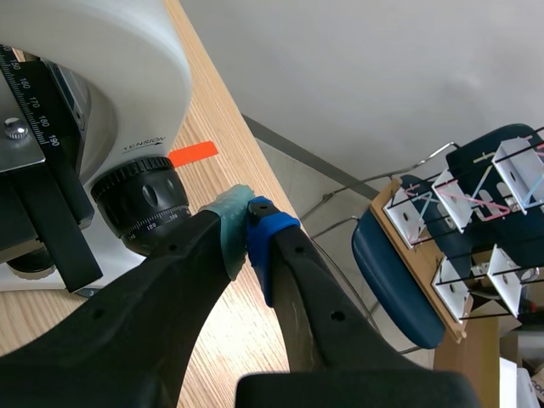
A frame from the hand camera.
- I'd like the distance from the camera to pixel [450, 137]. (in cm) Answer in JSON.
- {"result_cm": 119.8}
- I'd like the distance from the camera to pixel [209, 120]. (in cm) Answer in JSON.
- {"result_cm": 43.3}
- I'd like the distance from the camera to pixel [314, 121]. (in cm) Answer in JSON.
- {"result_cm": 130.0}
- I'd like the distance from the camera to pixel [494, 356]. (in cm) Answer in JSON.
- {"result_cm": 137.2}
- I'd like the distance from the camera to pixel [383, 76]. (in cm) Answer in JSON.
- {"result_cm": 105.7}
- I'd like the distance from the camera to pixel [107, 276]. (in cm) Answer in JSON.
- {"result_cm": 26.9}
